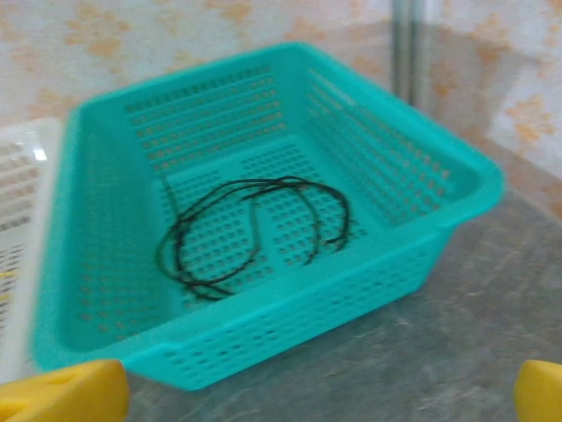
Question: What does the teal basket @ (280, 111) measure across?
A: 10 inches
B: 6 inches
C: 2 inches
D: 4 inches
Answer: A

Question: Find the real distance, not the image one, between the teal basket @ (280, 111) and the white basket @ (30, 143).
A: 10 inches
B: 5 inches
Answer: A

